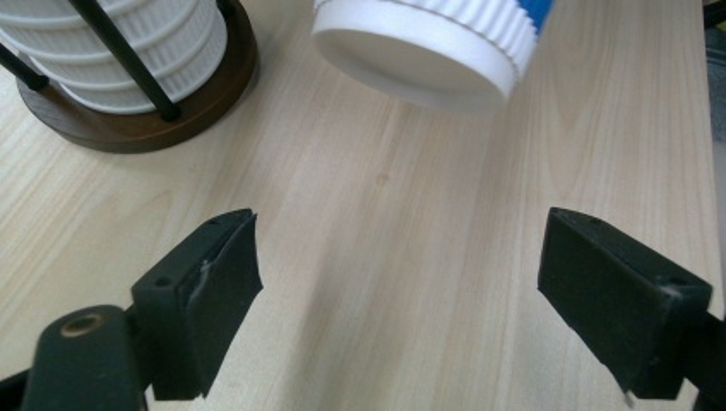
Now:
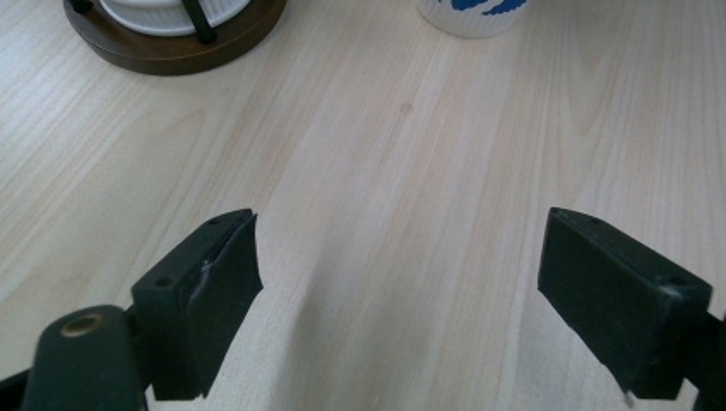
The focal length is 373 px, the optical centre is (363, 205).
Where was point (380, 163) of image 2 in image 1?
[356, 243]
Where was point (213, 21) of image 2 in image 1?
[174, 97]
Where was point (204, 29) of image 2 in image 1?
[166, 106]
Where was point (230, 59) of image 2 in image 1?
[196, 132]
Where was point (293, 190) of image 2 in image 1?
[266, 279]
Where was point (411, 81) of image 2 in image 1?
[387, 148]
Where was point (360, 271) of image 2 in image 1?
[337, 367]
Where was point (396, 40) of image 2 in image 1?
[370, 102]
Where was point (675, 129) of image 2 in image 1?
[656, 190]
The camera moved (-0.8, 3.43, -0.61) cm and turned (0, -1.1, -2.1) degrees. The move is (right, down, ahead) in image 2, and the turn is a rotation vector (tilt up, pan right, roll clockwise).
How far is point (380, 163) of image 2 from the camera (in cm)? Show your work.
In image 1: (356, 243)
Lens distortion: small
With the camera's turn undone = (356, 243) rotated by (0, 1.1, 2.1) degrees = (362, 243)
Disparity in y = 243 - 163 = 80 px
Pixels from centre = 243 - 205 = 38 px
Depth = (focal length * move down - pixels from centre * move ahead) / disparity = (373 * 3.43 - 38 * (-0.61)) / 80 = (1279.39 - (-23.18)) / 80 = 1302.57 / 80 = 16.3 cm
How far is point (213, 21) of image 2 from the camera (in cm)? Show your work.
In image 1: (174, 97)
Lens distortion: small
With the camera's turn undone = (174, 97) rotated by (0, 1.1, 2.1) degrees = (187, 91)
Disparity in y = 91 - 21 = 70 px
Pixels from centre = 91 - 205 = -114 px
Depth = (focal length * move down - pixels from centre * move ahead) / disparity = (373 * 3.43 - (-114) * (-0.61)) / 70 = (1279.39 - 69.54) / 70 = 1209.85 / 70 = 17.3 cm
